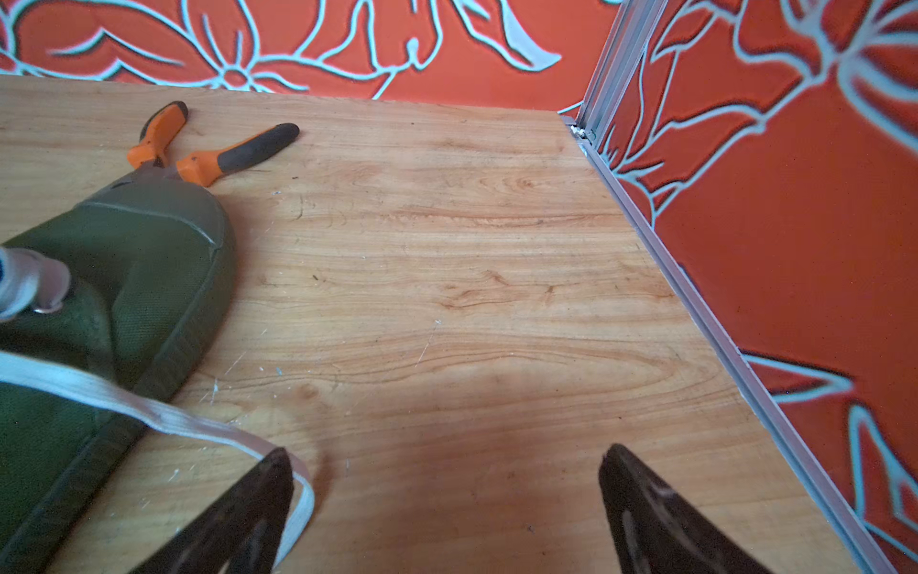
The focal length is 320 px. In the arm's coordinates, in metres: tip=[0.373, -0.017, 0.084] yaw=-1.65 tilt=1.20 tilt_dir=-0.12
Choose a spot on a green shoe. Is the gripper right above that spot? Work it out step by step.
Green shoe: at (145, 246)
Spot straight below the gripper: (432, 509)
Gap right in the image ≈ -0.158 m
Gap up in the image ≈ 0.098 m
Image right, in the arm's axes = (cos(yaw), sin(yaw)) = (cos(-1.65), sin(-1.65)) = (-0.079, -0.997)
Image up, in the arm's axes = (-sin(yaw), cos(yaw)) = (0.997, -0.079)
Move = gap right × image right + gap up × image up = -0.158 × (-0.079, -0.997) + 0.098 × (0.997, -0.079) = (0.110, 0.150) m
Target = tip + move = (0.373, -0.017) + (0.110, 0.150) = (0.483, 0.133) m
Distance to move = √(0.110² + 0.150²) = 0.186 m
Lined up (within 0.02 m)? 0.186 ≥ 0.02, so no
